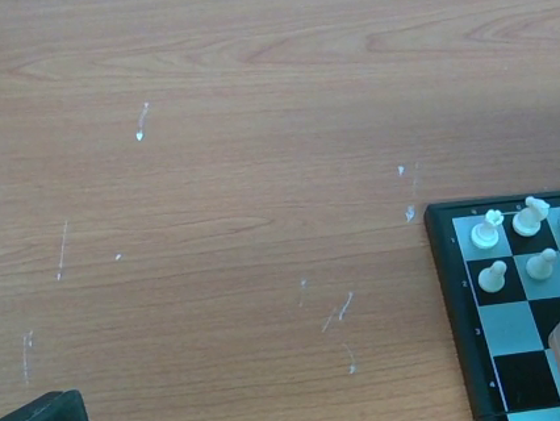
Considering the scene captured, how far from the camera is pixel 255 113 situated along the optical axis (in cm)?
42.3

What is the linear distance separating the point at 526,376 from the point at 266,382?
0.498 ft

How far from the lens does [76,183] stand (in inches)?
15.60

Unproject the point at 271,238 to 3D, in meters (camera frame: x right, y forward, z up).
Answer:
(-0.005, 0.359, -0.020)

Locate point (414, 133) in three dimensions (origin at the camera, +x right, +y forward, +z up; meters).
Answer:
(0.106, 0.401, 0.060)

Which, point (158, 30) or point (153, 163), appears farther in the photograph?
point (158, 30)

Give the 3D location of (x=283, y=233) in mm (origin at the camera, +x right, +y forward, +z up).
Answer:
(3, 361, -16)

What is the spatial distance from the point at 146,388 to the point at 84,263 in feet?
0.331

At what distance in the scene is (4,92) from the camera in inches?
17.88

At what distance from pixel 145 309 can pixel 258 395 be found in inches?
3.69

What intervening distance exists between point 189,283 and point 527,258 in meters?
0.221

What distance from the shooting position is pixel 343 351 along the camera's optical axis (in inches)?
12.27

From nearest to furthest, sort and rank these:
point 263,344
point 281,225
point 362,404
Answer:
point 362,404 < point 263,344 < point 281,225

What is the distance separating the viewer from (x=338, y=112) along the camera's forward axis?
0.418 metres

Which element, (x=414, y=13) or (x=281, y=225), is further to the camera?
(x=414, y=13)

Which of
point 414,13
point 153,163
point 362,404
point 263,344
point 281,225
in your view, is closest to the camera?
point 362,404

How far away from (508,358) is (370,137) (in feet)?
0.639

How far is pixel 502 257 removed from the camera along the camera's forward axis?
32.0 cm

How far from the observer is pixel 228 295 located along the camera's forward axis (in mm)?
338

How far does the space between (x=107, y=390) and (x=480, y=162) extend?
11.89 inches

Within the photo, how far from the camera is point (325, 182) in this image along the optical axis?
0.382m

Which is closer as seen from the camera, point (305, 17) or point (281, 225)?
point (281, 225)

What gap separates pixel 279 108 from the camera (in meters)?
0.425
